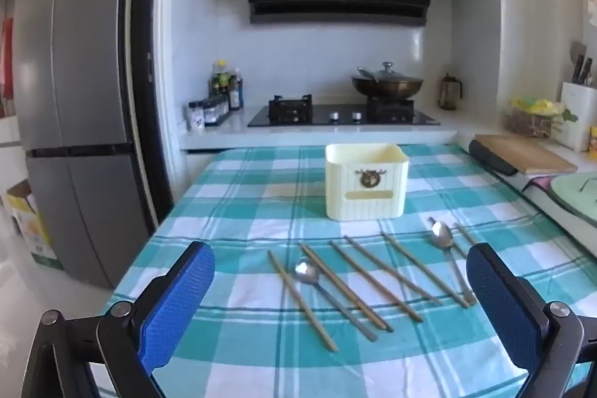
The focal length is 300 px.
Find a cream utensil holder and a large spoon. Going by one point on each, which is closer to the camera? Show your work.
Cream utensil holder: at (365, 176), depth ~ 56.1 cm
Large spoon: at (306, 272), depth ~ 42.4 cm
Depths: 42.4 < 56.1
Closer to the camera: large spoon
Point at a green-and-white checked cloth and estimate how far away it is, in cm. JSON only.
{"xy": [415, 397], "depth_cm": 23.5}
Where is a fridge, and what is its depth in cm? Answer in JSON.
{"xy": [88, 102], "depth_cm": 81.9}
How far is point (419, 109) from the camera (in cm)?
144.4
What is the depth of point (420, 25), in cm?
137.2
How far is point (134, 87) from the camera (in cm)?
81.6
